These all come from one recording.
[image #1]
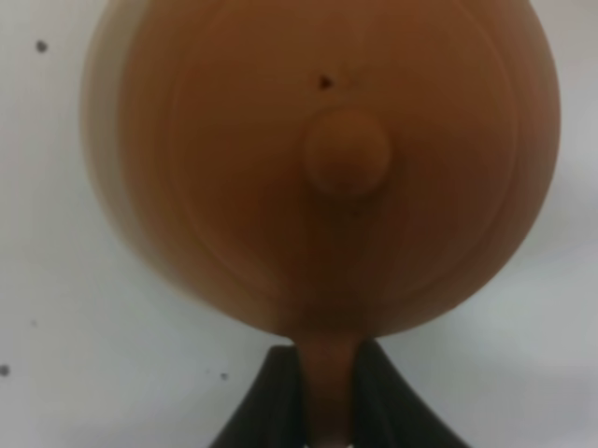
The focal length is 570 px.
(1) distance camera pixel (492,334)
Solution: Around 7.4 inches.
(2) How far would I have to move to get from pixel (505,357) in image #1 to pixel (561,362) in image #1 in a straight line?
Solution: I get 0.9 inches.
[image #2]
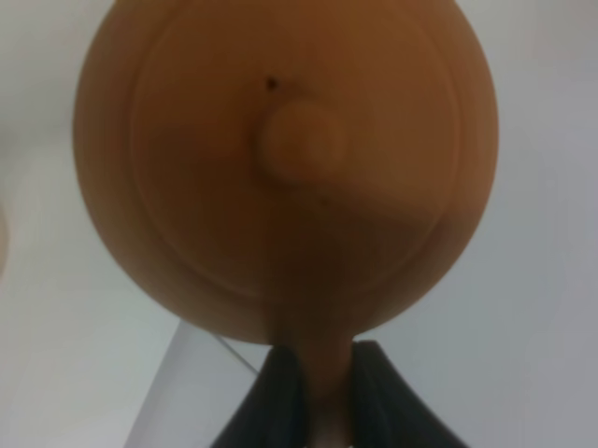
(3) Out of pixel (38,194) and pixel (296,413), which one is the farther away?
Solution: Looks like pixel (38,194).
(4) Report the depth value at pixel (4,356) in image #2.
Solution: 11.5 inches, roughly.
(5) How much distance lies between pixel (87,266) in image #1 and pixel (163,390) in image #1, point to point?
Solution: Close to 1.7 inches.
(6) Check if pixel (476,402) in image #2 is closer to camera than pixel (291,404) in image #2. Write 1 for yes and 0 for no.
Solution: 0
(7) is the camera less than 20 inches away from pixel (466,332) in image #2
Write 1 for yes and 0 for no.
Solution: 1
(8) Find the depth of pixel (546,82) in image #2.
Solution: Roughly 11.2 inches.
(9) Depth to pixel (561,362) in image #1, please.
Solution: About 7.8 inches.
